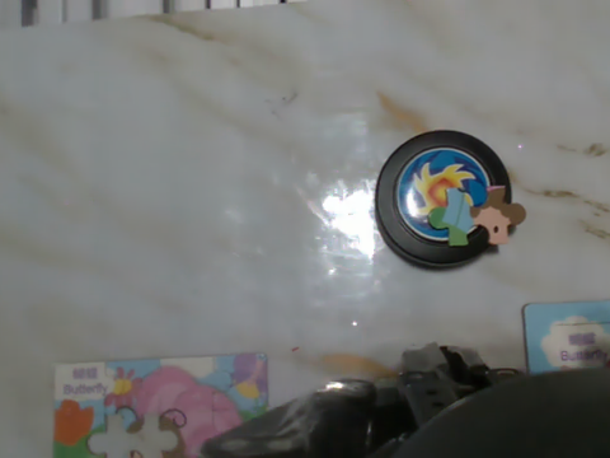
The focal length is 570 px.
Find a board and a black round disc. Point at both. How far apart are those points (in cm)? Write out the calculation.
Board: pixel (162, 401), depth ~ 32.6 cm
Black round disc: pixel (436, 197), depth ~ 30.8 cm
Gap across the image ~ 19.0 cm
Depth gap = 32.6 - 30.8 = 1.8 cm
Total distance = sqrt(gap across the image**2 + depth gap**2) = sqrt(19.0**2 + 1.8**2) = 19.1 cm
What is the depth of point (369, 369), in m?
0.33
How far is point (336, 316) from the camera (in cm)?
33.1
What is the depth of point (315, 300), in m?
0.33
